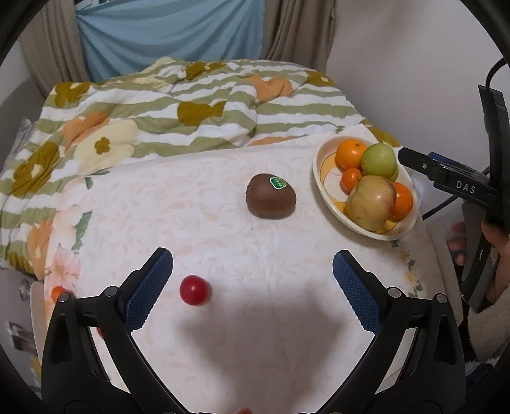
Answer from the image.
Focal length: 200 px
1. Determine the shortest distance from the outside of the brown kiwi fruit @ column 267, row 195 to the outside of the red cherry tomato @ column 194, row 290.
About 99 millimeters.
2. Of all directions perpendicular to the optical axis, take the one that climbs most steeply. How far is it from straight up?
About 60°.
